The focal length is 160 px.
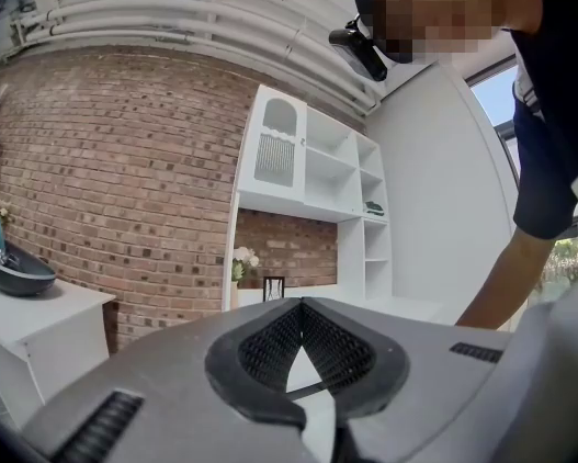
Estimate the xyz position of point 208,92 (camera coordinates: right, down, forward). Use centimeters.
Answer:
(-62.3, -100.7, 92.9)

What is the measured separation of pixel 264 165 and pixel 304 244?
23.83 inches

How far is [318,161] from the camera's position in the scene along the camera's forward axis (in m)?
0.97

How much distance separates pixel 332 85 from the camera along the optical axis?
47.61 inches

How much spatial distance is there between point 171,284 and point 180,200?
453 mm

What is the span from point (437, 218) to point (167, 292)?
1.82 meters

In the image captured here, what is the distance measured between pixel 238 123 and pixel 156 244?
0.93 metres

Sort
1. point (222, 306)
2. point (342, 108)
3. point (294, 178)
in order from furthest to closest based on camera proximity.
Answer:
point (342, 108), point (222, 306), point (294, 178)

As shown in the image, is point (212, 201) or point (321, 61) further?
point (321, 61)

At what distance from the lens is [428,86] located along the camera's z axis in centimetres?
90.3

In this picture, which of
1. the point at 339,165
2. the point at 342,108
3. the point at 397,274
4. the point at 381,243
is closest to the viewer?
the point at 339,165

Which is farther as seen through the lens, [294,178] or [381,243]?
[381,243]

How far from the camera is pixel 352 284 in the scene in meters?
1.00

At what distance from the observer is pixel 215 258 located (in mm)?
884

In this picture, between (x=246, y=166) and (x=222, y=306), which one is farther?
(x=222, y=306)

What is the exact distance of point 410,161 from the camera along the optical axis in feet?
3.85

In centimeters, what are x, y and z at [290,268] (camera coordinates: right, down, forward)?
(0.6, 23.9, 106.7)

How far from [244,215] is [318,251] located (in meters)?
0.57

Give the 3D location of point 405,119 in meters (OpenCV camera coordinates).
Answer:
(1.145, -1.102, 1.183)

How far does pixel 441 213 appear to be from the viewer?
37.50 inches

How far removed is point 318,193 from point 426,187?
35.95 inches

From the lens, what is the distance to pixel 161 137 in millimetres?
794

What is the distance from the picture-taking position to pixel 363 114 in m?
1.61
